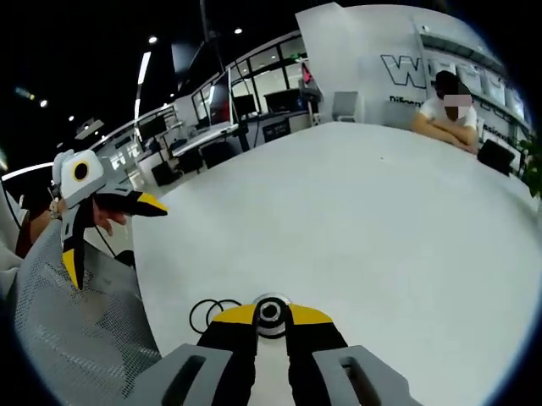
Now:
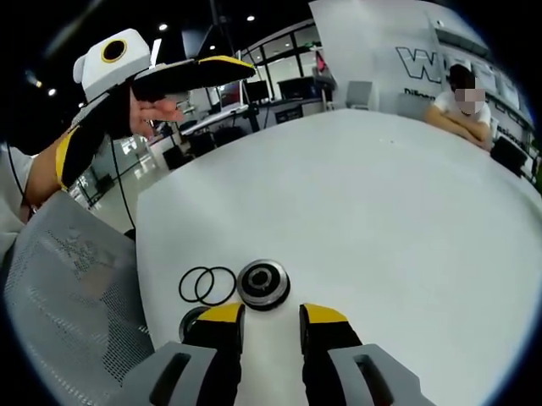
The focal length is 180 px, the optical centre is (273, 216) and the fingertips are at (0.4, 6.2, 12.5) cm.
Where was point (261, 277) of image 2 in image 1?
[270, 310]
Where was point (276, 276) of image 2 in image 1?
[284, 308]
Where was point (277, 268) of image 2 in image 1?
[284, 300]
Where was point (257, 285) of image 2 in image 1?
[268, 317]
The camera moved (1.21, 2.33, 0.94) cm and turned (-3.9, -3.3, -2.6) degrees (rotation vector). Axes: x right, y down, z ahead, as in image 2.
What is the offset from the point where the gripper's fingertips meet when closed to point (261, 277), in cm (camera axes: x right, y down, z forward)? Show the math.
Same point in image 1: (270, 310)
Lens distortion: too large to triangulate
Estimated depth ~ 13.7 cm
Right of the camera ~ -0.9 cm
Down from the camera ~ 4.9 cm
From the fingertips = (right, down, depth) - fingertips = (-0.9, 4.9, 13.7) - (0.4, 6.2, 12.5) = (-1.3, -1.3, 1.2) cm
Between the fingers? maybe
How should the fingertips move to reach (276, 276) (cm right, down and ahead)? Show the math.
Same point in image 1: (284, 308)
Lens distortion: too large to triangulate
Estimated depth ~ 13.6 cm
Right of the camera ~ 0.3 cm
Down from the camera ~ 4.7 cm
From the fingertips = (right, down, depth) - fingertips = (0.3, 4.7, 13.6) - (0.4, 6.2, 12.5) = (-0.1, -1.5, 1.1) cm
Between the fingers? maybe
